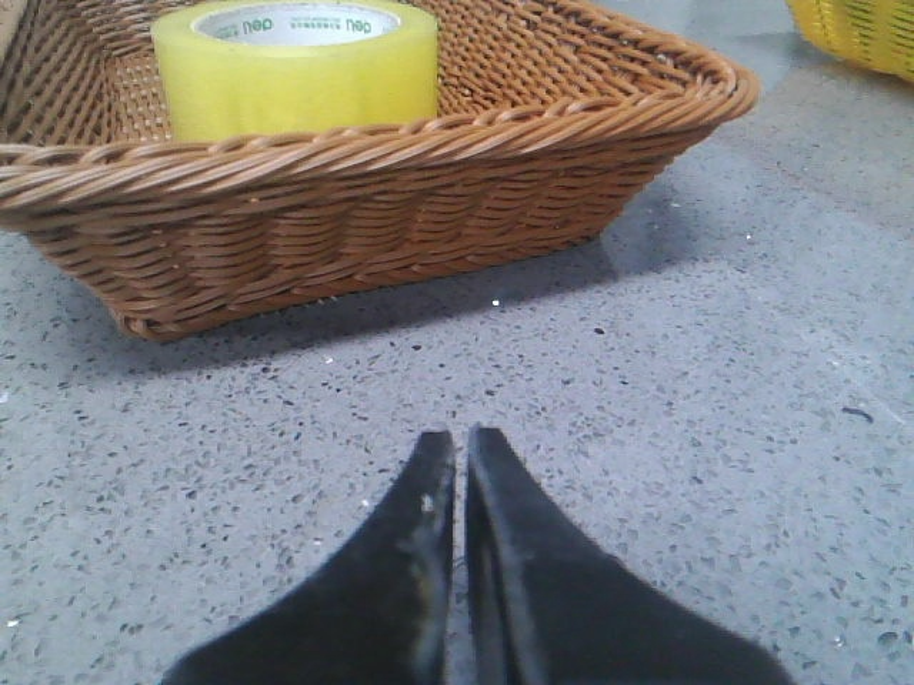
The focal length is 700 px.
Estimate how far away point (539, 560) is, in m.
0.073
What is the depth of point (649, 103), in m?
0.203
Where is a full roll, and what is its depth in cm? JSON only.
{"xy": [297, 63], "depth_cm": 23.5}
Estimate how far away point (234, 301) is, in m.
0.212
